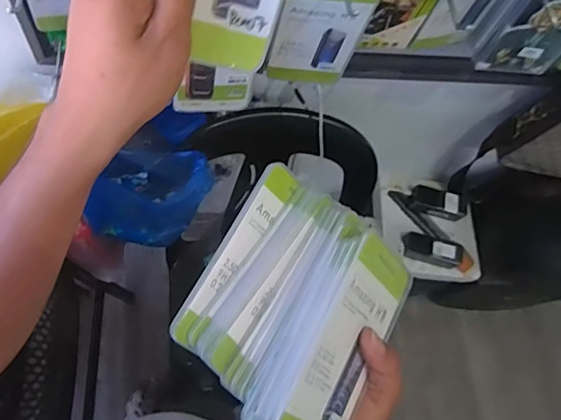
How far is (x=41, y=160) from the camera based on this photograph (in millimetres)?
275

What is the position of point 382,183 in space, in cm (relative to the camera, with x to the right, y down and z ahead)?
(24.9, -7.1, 131.9)

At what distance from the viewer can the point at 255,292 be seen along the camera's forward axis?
0.39m

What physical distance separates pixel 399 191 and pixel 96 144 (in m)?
1.11

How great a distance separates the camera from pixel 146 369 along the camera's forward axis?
4.522ft

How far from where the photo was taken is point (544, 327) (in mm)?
1576

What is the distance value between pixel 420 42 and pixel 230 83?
10.79 inches

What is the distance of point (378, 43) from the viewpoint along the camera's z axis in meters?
0.64

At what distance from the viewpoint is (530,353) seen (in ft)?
5.14

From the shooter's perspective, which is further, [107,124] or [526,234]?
[526,234]

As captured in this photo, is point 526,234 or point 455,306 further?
point 455,306

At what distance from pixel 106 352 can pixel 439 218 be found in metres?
0.96

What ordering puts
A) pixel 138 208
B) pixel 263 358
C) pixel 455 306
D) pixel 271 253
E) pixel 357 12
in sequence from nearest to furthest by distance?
1. pixel 263 358
2. pixel 271 253
3. pixel 357 12
4. pixel 138 208
5. pixel 455 306

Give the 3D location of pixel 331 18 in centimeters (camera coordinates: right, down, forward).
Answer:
(5.1, -19.9, 51.0)

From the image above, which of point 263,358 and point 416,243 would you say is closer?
point 263,358

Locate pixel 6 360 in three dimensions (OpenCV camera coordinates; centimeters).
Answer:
(-20.9, 11.5, 35.4)

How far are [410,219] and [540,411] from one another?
704 millimetres

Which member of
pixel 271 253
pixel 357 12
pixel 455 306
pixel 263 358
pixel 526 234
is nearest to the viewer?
pixel 263 358

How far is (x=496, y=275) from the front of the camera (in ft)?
4.27

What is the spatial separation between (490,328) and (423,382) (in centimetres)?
25.2

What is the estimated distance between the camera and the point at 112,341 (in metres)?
1.36

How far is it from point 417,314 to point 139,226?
1.00 m

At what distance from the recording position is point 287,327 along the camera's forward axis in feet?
1.22
